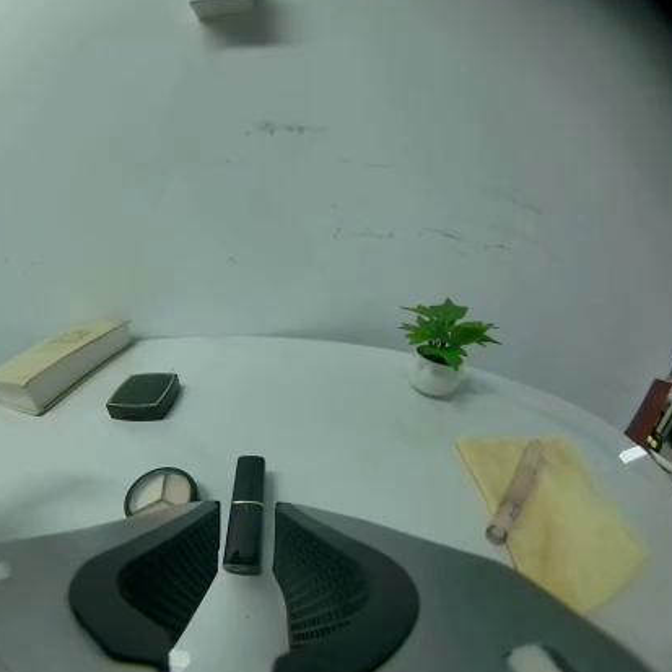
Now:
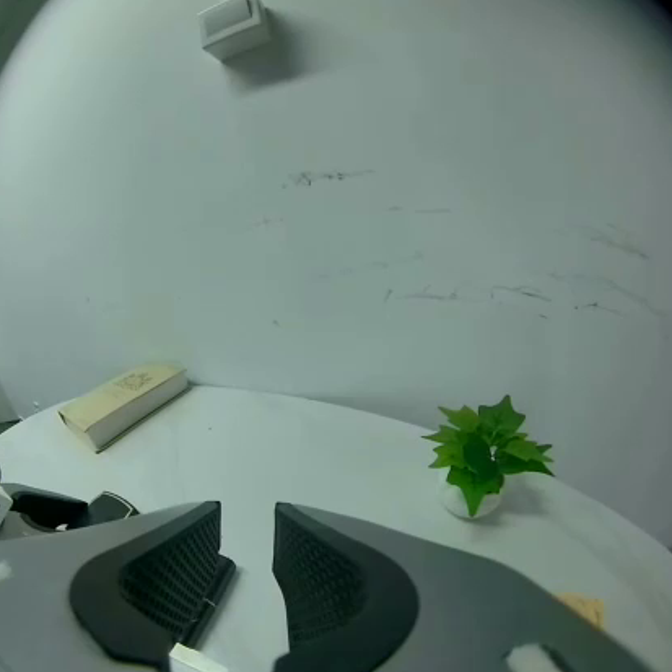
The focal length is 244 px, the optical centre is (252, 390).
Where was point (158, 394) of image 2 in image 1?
[102, 347]
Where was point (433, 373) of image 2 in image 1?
[375, 302]
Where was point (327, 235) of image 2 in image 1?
[285, 179]
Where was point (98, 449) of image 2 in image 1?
[40, 411]
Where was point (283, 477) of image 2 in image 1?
[269, 393]
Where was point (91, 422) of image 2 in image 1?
[30, 376]
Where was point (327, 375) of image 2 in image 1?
[282, 310]
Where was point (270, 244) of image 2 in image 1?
[229, 184]
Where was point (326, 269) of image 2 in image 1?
[282, 209]
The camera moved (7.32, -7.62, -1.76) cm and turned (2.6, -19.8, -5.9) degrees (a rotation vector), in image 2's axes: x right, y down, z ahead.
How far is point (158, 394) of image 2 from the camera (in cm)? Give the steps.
In image 1: (102, 347)
Lens distortion: too large to triangulate
Depth by eye ≈ 43.3 cm
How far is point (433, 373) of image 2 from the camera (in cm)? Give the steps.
In image 1: (375, 302)
Lens distortion: too large to triangulate
Depth by eye ≈ 29.1 cm
